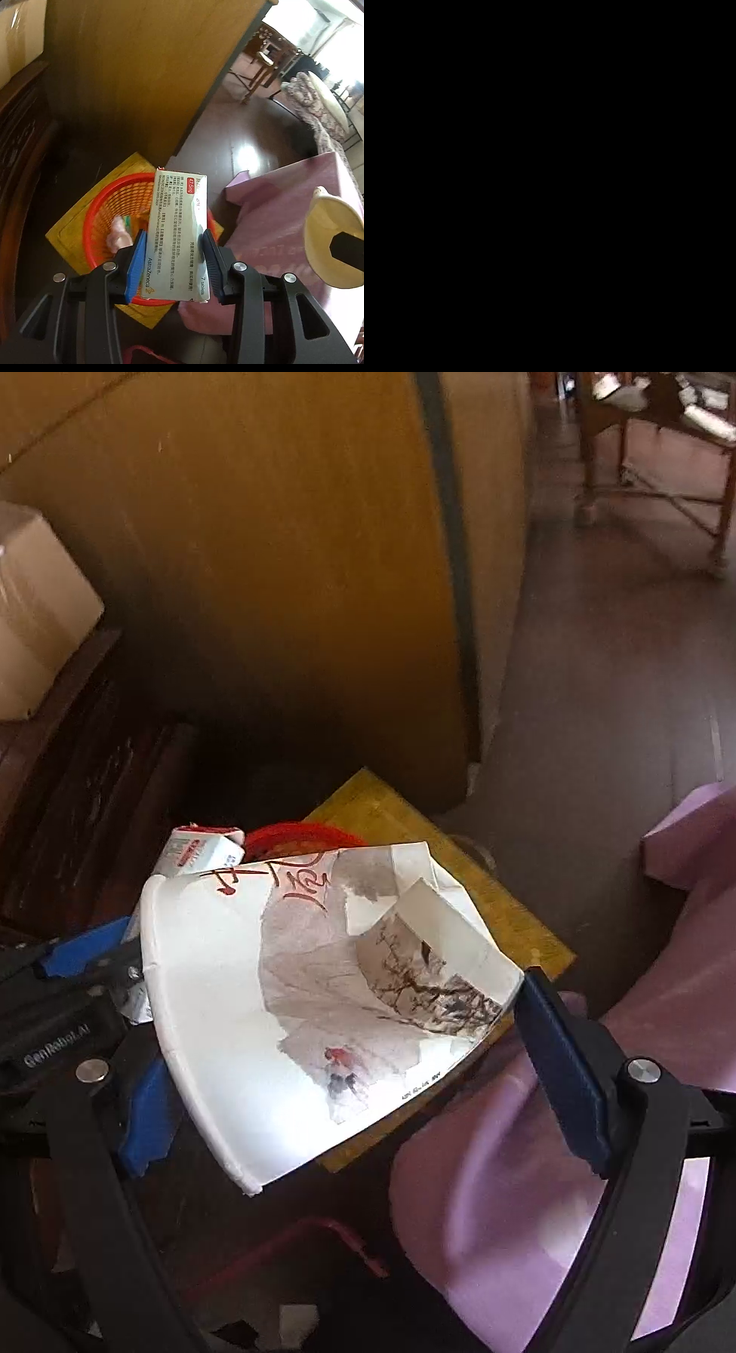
d(the yellow mat seen at (74,233), pixel (120,247)): 16.4 centimeters
the yellow mat seen at (74,233) camera range: 34.9 centimeters
pixel (190,78) depth (from camera): 35.0 centimeters
pixel (155,188) depth from viewpoint: 13.7 centimeters
distance between pixel (190,78) and pixel (65,124): 44.9 centimeters
pixel (65,124) z distance from camera: 48.3 centimeters
est. distance pixel (94,258) to pixel (245,210): 66.0 centimeters
